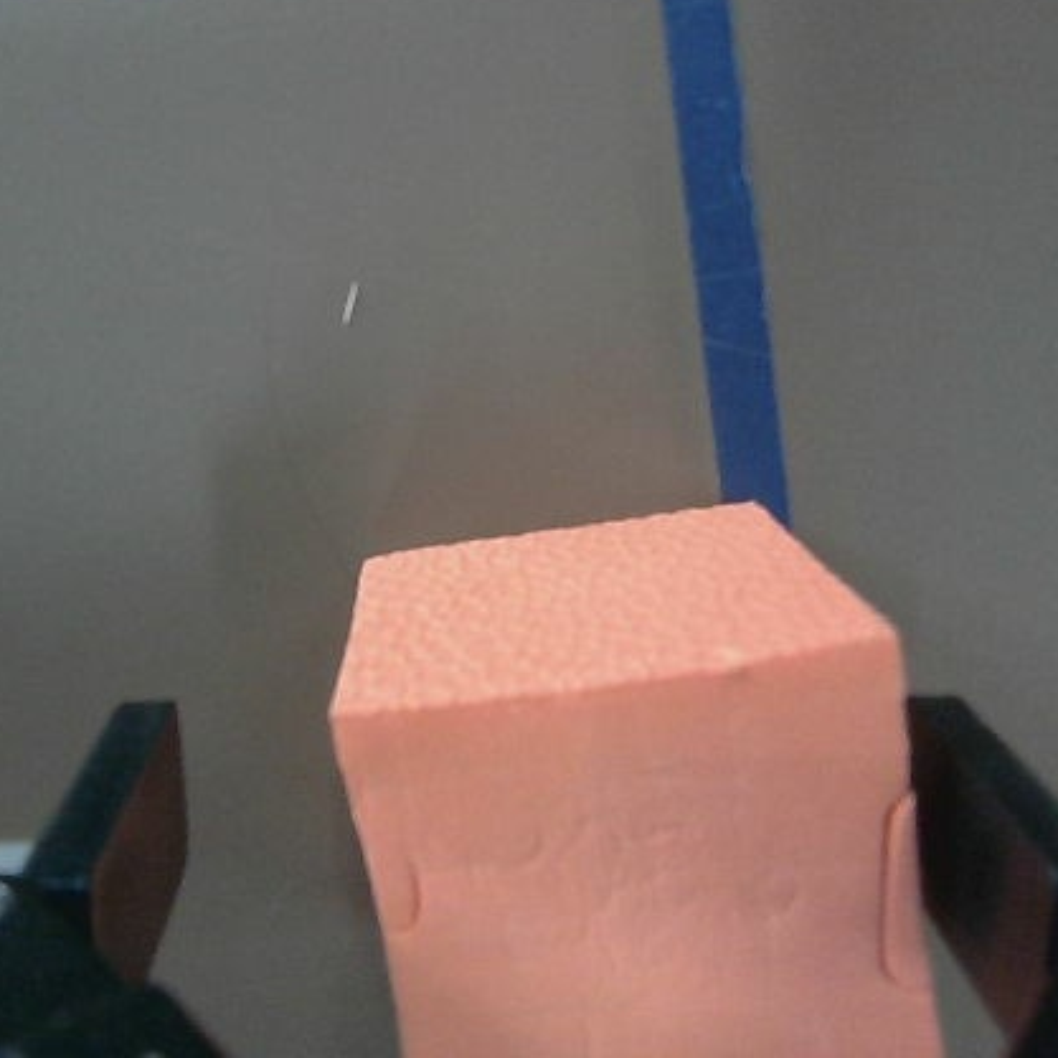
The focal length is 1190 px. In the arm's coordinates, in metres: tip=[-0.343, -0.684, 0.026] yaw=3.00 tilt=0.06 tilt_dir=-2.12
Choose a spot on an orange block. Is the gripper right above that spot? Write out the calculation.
Orange block: pixel (622, 747)
Spot straight below the gripper: (534, 733)
Error right in the picture ≈ 0.006 m
Error up in the picture ≈ 0.014 m
Picture right, in the arm's axes = (cos(yaw), sin(yaw)) = (cos(3.00), sin(3.00)) = (-0.990, 0.141)
Picture up, in the arm's axes = (-sin(yaw), cos(yaw)) = (-0.141, -0.990)
Move = error right × picture right + error up × picture up = 0.006 × (-0.990, 0.141) + 0.014 × (-0.141, -0.990) = (-0.008, -0.013) m
Target = tip + move = (-0.343, -0.684) + (-0.008, -0.013) = (-0.351, -0.697) m
Length of the move = √((-0.008)² + (-0.013)²) = 0.015 m
Lined up (within 0.02 m)? 0.015 < 0.02, so yes
